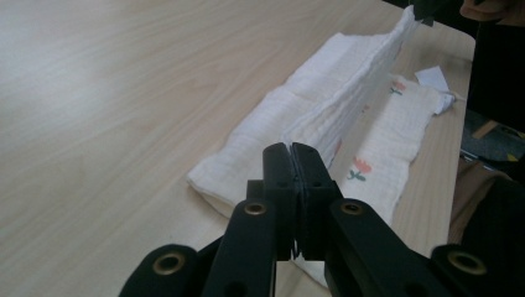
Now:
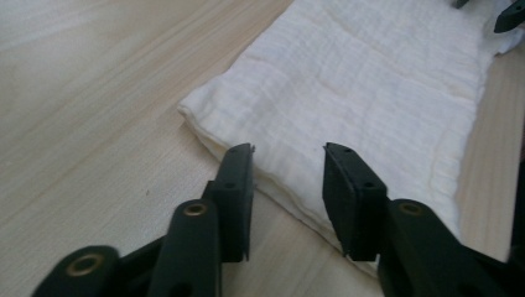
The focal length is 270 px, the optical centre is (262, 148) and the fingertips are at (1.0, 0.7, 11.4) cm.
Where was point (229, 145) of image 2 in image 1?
[226, 199]
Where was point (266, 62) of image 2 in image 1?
[249, 138]
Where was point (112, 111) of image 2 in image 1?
[145, 182]
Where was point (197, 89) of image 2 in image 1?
[202, 162]
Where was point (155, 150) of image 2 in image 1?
[175, 207]
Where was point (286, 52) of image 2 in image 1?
[261, 126]
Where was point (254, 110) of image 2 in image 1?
[234, 168]
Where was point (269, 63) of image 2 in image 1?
[251, 138]
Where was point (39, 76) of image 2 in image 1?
[97, 161]
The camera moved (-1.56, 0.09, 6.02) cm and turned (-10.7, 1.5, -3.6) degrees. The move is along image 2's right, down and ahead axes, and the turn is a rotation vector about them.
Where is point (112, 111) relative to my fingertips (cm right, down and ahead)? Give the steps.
Same point in image 1: (145, 182)
Lens distortion: small
With the camera's turn undone = (145, 182) rotated by (10.7, -1.5, 3.6) degrees = (137, 124)
Shift in x = 137 - 112 = 25 px
Pixels from centre = 137 - 262 = -125 px
Depth = (focal length * move right - pixels from centre * move ahead) / shift = (270 * (-1.56) - (-125) * 6.02) / 25 = (-421.2 - (-752.5)) / 25 = 331.3 / 25 = 13.3 cm
Right of the camera = (x - centre x) * depth / focal length = (112 - 262) * 13.3 / 270 = -7.4 cm
Down from the camera = (y - centre y) * depth / focal length = (111 - 148) * 13.3 / 270 = -1.8 cm
From the fingertips = (right, down, depth) - fingertips = (-7.4, -1.8, 13.3) - (1.0, 0.7, 11.4) = (-8.4, -2.5, 1.9) cm
Between the fingers? no
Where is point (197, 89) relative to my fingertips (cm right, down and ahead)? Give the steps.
Same point in image 1: (202, 162)
Lens distortion: small
With the camera's turn undone = (202, 162) rotated by (10.7, -1.5, 3.6) degrees = (195, 107)
Shift in y = 107 - 89 = 18 px
Pixels from centre = 107 - 148 = -41 px
Depth = (focal length * move down - pixels from centre * move ahead) / shift = (270 * 0.09 - (-41) * 6.02) / 18 = (24.3 - (-246.82)) / 18 = 271.12 / 18 = 15.1 cm
Right of the camera = (x - centre x) * depth / focal length = (197 - 262) * 15.1 / 270 = -3.6 cm
Down from the camera = (y - centre y) * depth / focal length = (89 - 148) * 15.1 / 270 = -3.3 cm
From the fingertips = (right, down, depth) - fingertips = (-3.6, -3.3, 15.1) - (1.0, 0.7, 11.4) = (-4.6, -4.0, 3.7) cm
Between the fingers? no
